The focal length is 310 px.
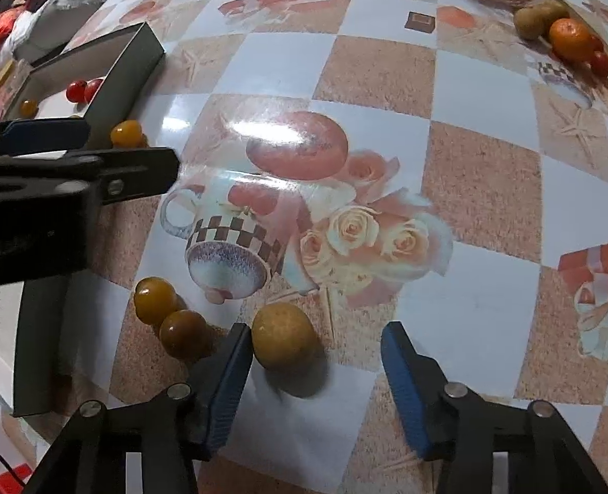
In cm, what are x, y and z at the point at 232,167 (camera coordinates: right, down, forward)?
(-3.7, -4.1, 15.7)

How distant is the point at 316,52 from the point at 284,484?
0.784 feet

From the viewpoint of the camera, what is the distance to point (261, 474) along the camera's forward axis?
0.12 metres

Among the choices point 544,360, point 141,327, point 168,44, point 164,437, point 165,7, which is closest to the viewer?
point 164,437

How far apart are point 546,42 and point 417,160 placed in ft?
0.58

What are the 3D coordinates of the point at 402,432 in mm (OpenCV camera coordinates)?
(41, 78, 111)

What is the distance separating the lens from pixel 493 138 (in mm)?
137

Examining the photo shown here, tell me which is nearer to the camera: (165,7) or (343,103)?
(343,103)

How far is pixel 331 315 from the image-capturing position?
130 millimetres

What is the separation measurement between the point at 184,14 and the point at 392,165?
0.25 m

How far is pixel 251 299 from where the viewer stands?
0.14m

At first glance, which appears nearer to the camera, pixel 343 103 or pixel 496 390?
pixel 496 390

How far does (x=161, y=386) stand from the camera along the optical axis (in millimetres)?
135

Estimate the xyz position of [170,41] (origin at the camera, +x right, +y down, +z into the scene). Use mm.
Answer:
(-115, -174, 206)

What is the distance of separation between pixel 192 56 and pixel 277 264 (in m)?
0.17

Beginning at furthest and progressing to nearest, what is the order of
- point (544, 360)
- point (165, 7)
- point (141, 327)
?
point (165, 7), point (141, 327), point (544, 360)

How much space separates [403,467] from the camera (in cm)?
10.6

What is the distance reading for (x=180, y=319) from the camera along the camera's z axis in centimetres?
12.3

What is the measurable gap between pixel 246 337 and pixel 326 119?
0.11 m

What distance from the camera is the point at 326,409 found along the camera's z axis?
0.393 ft

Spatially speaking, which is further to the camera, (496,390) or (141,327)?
(141,327)

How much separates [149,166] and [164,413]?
84 millimetres

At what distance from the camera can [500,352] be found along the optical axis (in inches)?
4.40
